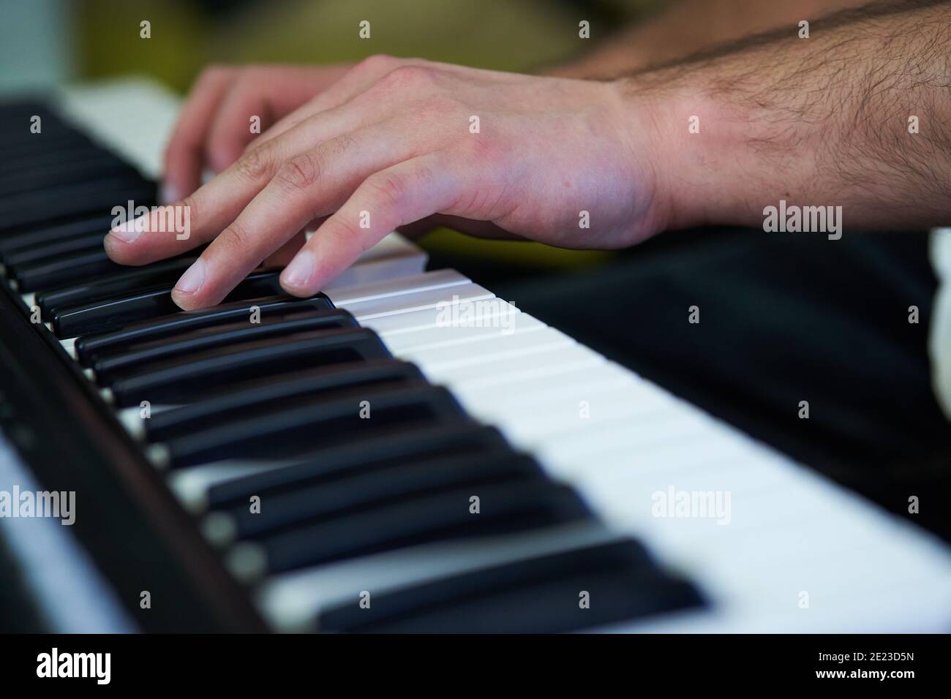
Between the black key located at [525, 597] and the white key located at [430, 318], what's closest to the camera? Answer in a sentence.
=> In the comparison between the black key located at [525, 597] and the white key located at [430, 318], the closer to the camera is the black key.
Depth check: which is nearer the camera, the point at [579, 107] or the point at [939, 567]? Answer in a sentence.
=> Of the point at [579, 107] and the point at [939, 567], nearest the camera position is the point at [939, 567].
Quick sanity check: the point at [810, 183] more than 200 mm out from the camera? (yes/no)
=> Yes.
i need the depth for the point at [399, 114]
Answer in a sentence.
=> The point at [399, 114] sits 491 mm from the camera.
